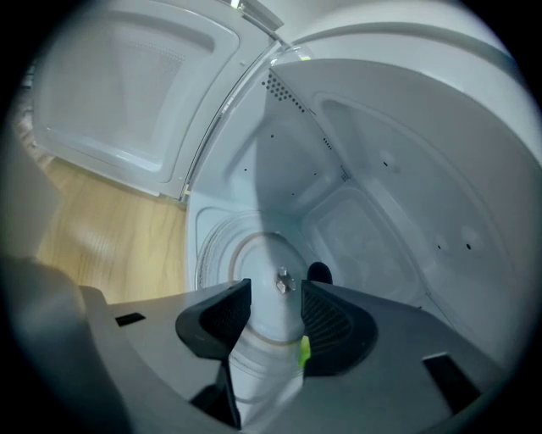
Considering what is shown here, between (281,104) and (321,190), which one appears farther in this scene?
(321,190)

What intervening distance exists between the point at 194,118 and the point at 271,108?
8.5 cm

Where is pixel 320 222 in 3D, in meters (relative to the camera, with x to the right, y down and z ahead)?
(0.124, 0.017, 0.315)

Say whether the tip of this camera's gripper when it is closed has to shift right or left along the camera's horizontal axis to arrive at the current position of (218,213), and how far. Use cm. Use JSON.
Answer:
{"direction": "left", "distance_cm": 7.5}

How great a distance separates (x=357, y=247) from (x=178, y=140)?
36.5 cm

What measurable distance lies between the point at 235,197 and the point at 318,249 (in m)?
0.225

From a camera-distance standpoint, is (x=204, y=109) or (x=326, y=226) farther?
(x=326, y=226)

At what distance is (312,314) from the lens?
0.086m

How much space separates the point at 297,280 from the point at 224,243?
0.141m

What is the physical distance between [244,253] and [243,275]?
0.031 m

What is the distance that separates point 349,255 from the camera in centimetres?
25.5

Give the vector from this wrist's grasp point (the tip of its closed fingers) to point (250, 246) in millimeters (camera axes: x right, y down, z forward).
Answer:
(-28, -5, 92)

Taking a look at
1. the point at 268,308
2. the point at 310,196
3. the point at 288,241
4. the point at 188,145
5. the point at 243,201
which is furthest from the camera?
the point at 310,196

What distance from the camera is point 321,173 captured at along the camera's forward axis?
0.242 m

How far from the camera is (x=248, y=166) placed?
19.0 centimetres

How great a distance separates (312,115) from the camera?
0.432ft

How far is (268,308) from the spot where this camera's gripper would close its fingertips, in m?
0.096

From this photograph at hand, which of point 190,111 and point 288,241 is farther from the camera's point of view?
point 288,241

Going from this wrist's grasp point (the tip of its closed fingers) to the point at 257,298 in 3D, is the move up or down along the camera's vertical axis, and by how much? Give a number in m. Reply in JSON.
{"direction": "down", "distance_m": 0.063}

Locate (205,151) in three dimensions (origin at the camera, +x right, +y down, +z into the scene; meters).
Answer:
(-0.083, -0.080, 0.138)

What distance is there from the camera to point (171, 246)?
150mm

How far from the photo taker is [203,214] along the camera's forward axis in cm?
16.5

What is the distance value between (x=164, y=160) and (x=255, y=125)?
12.5 centimetres

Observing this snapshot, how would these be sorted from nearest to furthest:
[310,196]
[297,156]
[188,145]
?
[188,145] → [297,156] → [310,196]

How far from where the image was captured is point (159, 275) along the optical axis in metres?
0.122

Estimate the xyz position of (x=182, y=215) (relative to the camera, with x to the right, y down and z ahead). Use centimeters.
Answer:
(-14.6, 0.0, 18.4)

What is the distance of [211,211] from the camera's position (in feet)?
0.586
